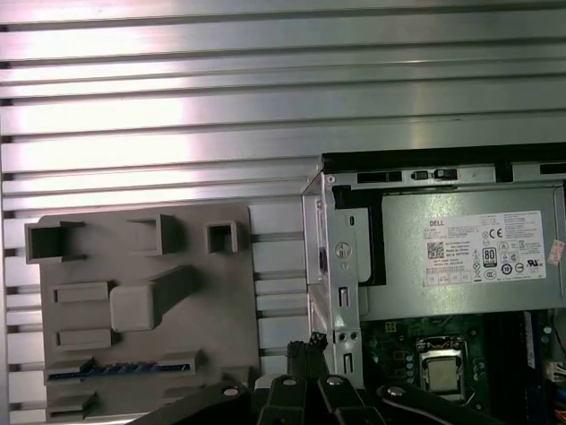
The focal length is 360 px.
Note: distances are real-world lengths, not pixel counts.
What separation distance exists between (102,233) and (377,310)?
28.8cm

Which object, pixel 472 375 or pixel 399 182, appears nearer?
pixel 399 182

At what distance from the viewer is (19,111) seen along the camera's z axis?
37.6 centimetres

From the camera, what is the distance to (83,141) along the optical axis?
1.231 ft

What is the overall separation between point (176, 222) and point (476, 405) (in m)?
0.358

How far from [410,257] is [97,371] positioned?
31.3cm

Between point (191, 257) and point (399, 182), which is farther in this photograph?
point (191, 257)

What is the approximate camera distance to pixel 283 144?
1.240 feet

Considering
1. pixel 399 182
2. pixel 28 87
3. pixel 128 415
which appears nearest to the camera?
pixel 399 182

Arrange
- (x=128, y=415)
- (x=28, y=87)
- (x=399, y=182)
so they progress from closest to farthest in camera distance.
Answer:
(x=399, y=182)
(x=128, y=415)
(x=28, y=87)

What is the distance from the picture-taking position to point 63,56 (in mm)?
379

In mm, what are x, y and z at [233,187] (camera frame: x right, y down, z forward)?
(-52, -26, 375)

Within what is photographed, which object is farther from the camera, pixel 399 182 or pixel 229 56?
pixel 229 56

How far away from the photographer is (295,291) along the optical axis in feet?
1.217

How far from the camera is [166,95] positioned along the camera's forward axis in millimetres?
379

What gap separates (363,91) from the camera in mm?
383

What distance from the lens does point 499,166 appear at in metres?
0.211

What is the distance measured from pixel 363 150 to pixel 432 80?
0.109 metres

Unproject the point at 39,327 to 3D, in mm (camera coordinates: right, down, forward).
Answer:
(-254, 120, 364)

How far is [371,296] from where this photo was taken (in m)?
0.215

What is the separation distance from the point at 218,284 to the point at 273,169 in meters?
0.133

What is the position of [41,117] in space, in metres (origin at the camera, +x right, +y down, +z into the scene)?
(-0.257, -0.102, 0.376)

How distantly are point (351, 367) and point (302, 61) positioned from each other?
0.310 metres
